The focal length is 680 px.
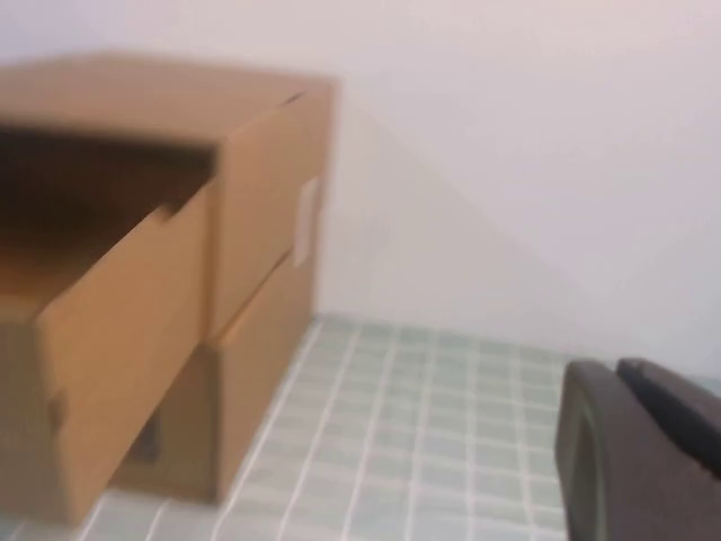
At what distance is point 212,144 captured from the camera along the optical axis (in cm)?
43.1

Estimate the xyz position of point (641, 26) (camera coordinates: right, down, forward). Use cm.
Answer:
(27.3, -23.7, 64.6)

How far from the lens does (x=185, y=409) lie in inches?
19.90

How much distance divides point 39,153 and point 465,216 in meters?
0.430

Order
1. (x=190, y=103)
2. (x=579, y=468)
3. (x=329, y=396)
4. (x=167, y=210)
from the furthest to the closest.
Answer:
(x=329, y=396)
(x=190, y=103)
(x=167, y=210)
(x=579, y=468)

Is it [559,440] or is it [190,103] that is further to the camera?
[190,103]

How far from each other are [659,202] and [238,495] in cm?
51.0

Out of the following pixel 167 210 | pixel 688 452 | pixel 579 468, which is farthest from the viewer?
pixel 167 210

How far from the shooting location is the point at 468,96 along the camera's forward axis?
2.299 ft

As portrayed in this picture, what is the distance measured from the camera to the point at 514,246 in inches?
29.90

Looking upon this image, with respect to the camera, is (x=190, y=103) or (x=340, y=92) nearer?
(x=190, y=103)

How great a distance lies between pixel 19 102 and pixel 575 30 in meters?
0.494

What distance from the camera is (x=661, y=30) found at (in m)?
0.645

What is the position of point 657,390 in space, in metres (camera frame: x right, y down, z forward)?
(0.043, 0.016, 0.096)

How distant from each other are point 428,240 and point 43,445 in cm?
53.5

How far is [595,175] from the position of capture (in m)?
0.712

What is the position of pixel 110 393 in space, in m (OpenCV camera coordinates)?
(-0.121, 0.058, 0.345)

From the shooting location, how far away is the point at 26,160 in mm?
607

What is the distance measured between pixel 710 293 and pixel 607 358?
0.428ft

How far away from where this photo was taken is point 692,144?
2.242 ft

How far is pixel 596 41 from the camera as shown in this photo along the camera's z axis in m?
0.658

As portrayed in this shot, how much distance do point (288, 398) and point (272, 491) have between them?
0.134 m

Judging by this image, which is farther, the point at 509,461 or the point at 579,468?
the point at 509,461
